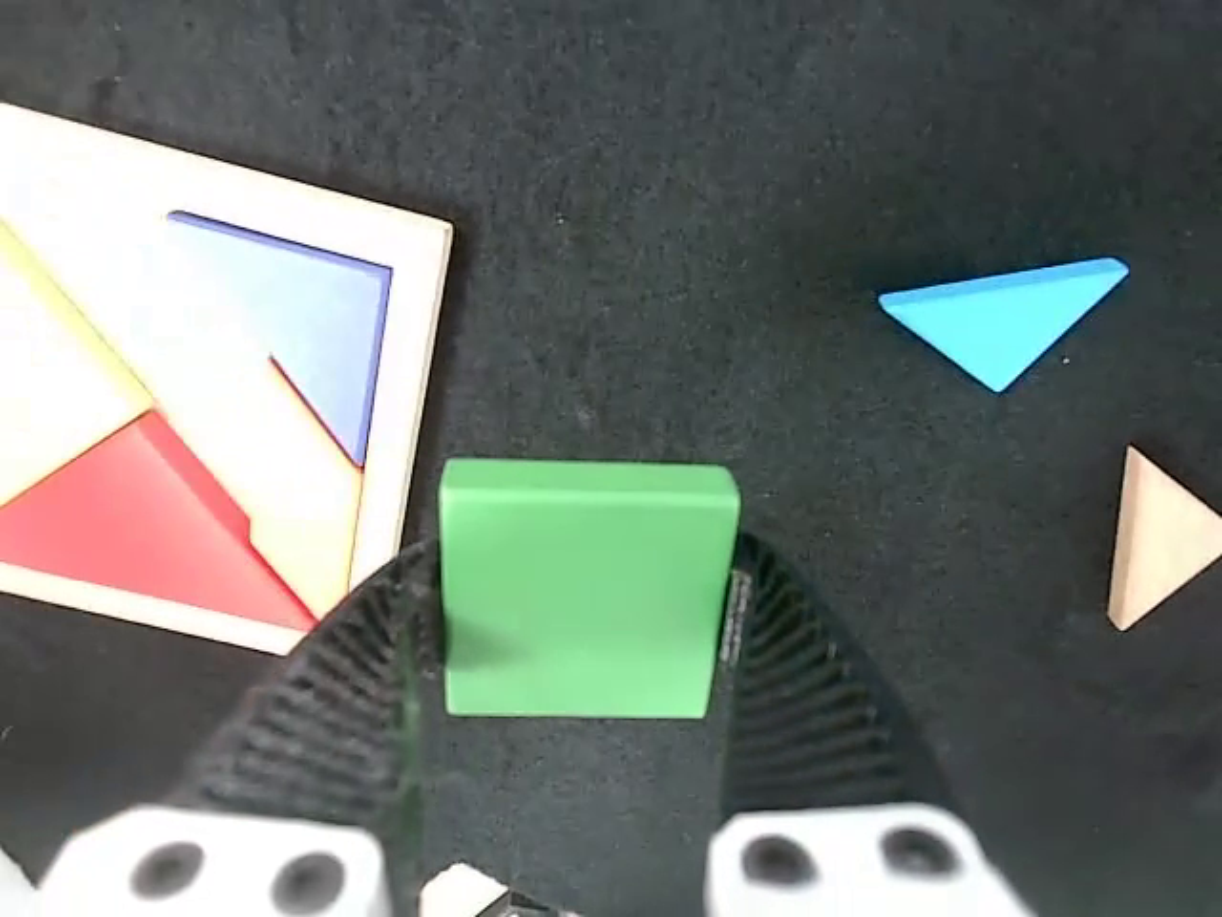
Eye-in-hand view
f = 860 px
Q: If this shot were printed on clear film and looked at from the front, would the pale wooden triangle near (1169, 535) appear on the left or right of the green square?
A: right
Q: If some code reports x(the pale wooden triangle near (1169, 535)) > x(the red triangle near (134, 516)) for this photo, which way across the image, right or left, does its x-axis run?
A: right
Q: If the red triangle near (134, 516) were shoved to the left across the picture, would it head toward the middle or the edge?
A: the edge
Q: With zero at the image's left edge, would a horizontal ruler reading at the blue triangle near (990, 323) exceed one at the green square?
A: yes
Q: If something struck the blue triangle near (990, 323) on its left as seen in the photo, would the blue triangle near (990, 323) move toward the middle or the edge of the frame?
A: the edge
